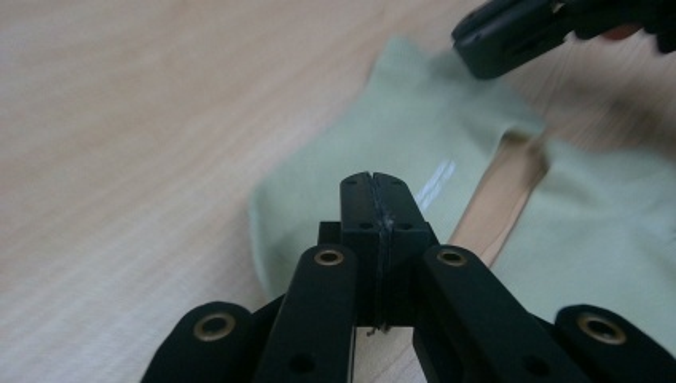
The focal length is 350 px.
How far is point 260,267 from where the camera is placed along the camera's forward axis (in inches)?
5.31

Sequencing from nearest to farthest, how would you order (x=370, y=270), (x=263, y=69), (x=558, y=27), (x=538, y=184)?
1. (x=370, y=270)
2. (x=558, y=27)
3. (x=538, y=184)
4. (x=263, y=69)

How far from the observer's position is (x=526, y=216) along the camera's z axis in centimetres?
15.7

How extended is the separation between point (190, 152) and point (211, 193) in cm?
2.6

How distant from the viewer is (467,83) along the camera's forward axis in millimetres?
204

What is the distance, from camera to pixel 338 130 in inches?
6.92

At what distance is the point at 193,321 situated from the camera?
0.06m

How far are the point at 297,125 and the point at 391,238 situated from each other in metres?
0.11

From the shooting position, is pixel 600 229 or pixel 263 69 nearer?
pixel 600 229

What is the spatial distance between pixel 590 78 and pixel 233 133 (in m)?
0.22

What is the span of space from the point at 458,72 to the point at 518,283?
5.07 inches

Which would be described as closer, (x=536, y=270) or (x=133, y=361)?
(x=133, y=361)

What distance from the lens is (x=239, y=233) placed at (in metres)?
0.14

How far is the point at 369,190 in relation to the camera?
0.328 ft

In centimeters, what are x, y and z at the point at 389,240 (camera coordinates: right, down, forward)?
(1.2, 1.1, 7.9)

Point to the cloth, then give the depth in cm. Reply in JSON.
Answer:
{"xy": [383, 120], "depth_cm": 18.2}

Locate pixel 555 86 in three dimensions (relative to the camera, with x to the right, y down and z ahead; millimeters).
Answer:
(133, -64, 210)

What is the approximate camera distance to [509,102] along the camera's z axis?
0.649 feet
